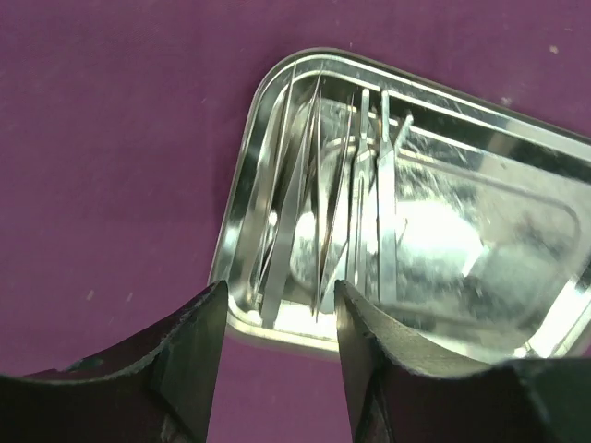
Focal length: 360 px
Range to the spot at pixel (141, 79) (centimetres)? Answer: It's roughly 17.2 cm from the lens.
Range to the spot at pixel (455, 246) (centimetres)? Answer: It's roughly 22.0 cm from the lens.
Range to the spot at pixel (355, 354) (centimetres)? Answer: It's roughly 9.7 cm from the lens.
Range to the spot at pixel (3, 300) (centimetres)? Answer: It's roughly 21.2 cm from the lens.
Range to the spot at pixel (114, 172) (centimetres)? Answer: It's roughly 18.8 cm from the lens.
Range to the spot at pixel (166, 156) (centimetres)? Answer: It's roughly 18.6 cm from the lens.
